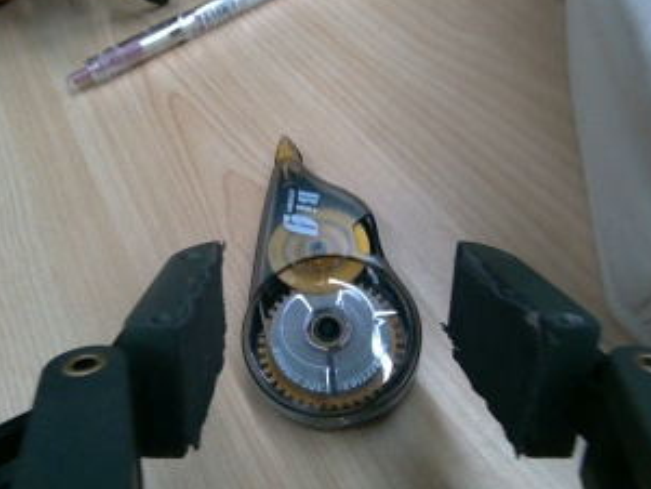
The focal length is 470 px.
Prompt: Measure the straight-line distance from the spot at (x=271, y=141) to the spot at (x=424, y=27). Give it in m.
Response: approx 0.096 meters

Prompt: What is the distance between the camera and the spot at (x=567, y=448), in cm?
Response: Close to 7.7 centimeters.

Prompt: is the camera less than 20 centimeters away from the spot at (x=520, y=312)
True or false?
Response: True

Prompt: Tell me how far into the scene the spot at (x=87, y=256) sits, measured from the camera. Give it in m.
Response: It's roughly 0.165 meters from the lens.

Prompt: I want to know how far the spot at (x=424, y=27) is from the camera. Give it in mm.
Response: Close to 221 millimeters.

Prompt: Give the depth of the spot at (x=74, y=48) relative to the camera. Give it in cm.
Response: About 23.7 centimeters.

